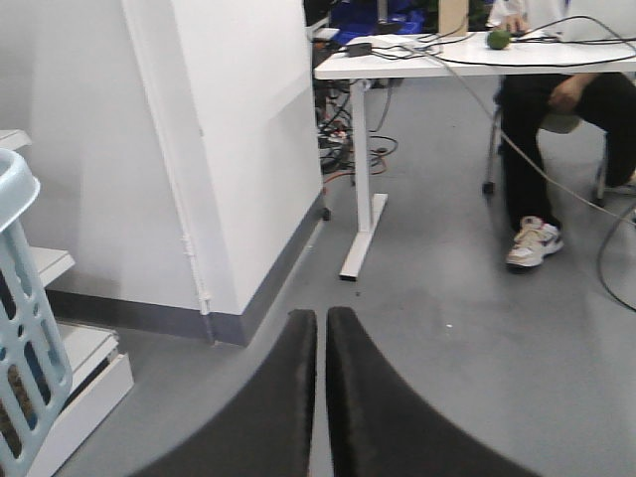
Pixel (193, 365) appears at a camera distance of 140.3 cm.
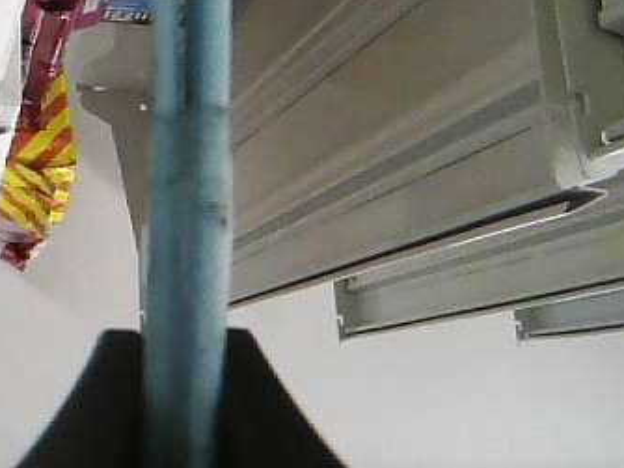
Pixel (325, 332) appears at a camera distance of 139.8 cm.
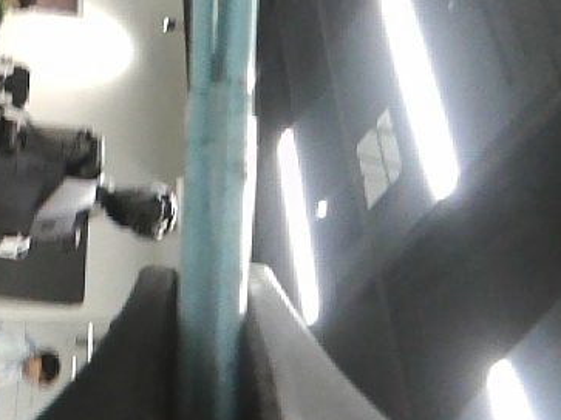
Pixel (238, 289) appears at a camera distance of 10.1 cm.
